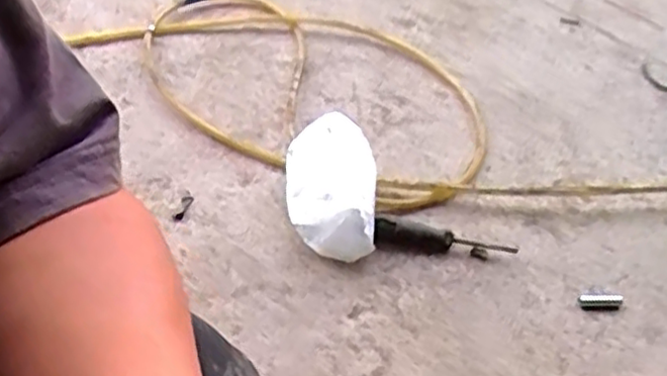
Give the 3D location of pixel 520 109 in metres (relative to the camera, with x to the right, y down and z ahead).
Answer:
(0.283, -0.118, 1.066)

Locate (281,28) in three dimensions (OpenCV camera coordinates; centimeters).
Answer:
(-8.5, -25.9, 115.0)

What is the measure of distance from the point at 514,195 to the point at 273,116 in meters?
0.36

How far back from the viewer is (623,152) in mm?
981

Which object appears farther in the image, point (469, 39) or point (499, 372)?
point (469, 39)

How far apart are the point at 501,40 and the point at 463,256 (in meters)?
0.43

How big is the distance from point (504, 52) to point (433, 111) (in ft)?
0.60

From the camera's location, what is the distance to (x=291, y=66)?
1.08m

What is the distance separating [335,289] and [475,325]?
0.547 feet

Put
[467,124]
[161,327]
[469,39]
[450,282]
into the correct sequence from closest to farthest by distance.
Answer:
[161,327] < [450,282] < [467,124] < [469,39]

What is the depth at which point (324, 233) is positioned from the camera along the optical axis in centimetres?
82.7

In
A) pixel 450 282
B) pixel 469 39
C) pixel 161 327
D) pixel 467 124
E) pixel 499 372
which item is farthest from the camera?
pixel 469 39

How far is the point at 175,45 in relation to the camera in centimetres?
121.5

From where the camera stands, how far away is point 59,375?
266mm

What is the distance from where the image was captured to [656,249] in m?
0.88

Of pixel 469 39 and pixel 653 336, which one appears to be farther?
pixel 469 39

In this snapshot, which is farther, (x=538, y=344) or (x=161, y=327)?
(x=538, y=344)

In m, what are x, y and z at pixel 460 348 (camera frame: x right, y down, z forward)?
(0.141, 0.178, 0.786)

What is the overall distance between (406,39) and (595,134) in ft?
1.10

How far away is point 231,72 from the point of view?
109.2 cm

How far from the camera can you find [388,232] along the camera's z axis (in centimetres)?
86.9

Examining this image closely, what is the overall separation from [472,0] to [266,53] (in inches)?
14.07

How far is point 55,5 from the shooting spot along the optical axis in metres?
1.45
